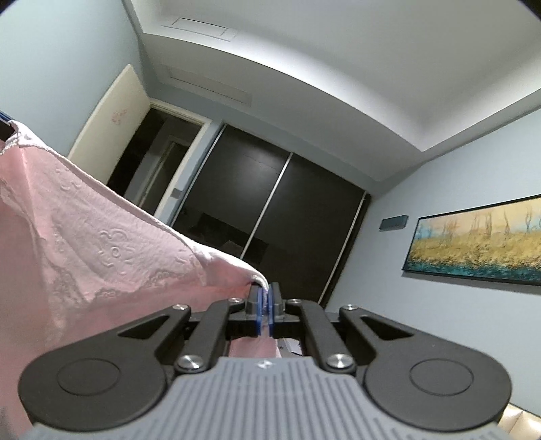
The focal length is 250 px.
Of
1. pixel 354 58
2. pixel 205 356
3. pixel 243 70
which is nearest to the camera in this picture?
pixel 205 356

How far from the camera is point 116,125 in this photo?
6.545ft

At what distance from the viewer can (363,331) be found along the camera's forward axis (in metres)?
0.069

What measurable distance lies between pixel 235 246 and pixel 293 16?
208.6cm

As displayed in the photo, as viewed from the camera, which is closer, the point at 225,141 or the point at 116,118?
the point at 116,118

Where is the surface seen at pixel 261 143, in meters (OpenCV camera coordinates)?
(-0.085, -0.884, 2.577)

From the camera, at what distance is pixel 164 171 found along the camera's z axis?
3542mm

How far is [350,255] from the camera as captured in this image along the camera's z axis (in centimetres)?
256.0

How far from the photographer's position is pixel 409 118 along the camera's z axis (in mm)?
1750

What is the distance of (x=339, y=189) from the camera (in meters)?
2.627

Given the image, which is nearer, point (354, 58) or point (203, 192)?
point (354, 58)

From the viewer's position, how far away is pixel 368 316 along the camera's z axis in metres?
0.080

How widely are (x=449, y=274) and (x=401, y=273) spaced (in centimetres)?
48.2

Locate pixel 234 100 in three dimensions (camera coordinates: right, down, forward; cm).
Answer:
(-35.4, -129.0, 234.6)

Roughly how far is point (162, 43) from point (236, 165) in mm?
1455

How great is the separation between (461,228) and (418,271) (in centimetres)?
40.2

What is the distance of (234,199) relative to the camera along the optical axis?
248.4 centimetres

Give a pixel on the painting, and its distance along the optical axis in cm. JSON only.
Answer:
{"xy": [480, 243], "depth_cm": 95.0}
